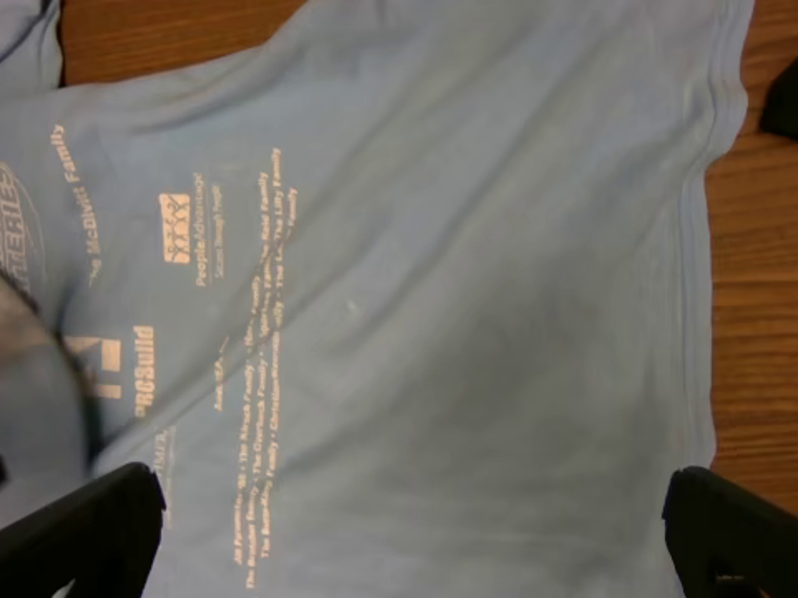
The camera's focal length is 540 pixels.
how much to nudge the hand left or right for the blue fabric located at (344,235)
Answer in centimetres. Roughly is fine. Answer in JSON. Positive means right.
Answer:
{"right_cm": -4}
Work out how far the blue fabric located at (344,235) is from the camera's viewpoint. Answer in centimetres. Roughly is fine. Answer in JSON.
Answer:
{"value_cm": 30}
